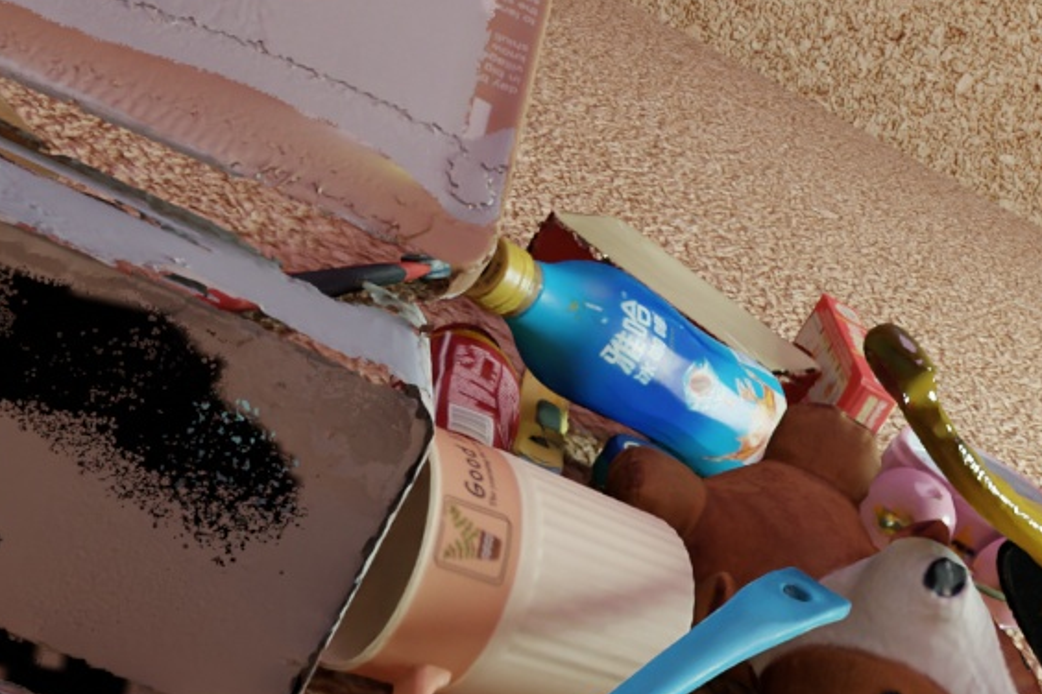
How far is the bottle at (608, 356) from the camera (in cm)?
79.1
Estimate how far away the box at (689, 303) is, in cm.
95.0
